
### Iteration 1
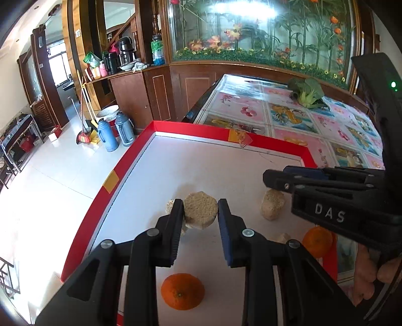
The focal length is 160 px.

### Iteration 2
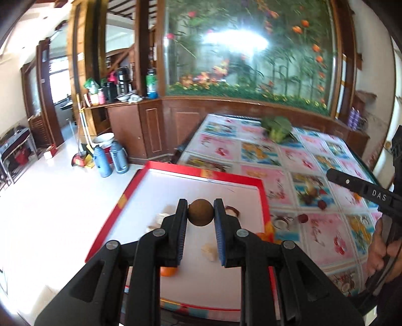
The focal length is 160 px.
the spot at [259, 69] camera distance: 113 cm
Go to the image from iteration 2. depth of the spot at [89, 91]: 131 cm
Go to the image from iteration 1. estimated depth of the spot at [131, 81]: 115 cm
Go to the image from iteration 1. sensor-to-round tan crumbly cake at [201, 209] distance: 11 cm
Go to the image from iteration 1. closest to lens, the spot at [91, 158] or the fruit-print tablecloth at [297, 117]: The fruit-print tablecloth at [297, 117]
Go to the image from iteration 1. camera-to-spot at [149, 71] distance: 111 cm
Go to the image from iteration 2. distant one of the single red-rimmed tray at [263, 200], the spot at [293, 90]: The spot at [293, 90]
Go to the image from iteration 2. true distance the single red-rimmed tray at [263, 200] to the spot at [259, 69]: 134 cm
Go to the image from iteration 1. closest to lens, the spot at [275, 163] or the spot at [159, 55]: The spot at [275, 163]
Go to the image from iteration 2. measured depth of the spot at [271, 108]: 121 cm
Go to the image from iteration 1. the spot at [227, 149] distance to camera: 23 cm
